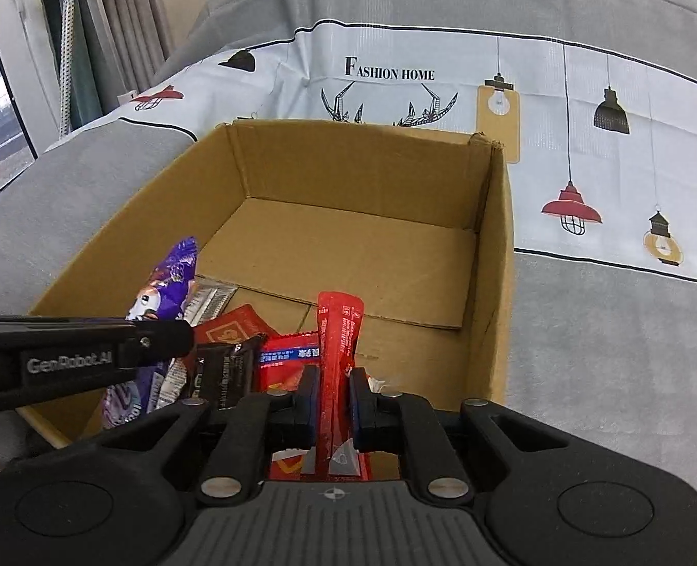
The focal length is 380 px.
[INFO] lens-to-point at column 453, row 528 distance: 4.7 centimeters.
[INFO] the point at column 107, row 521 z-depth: 4.1 centimeters.
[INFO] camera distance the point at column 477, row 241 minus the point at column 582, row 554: 31.8 centimeters.
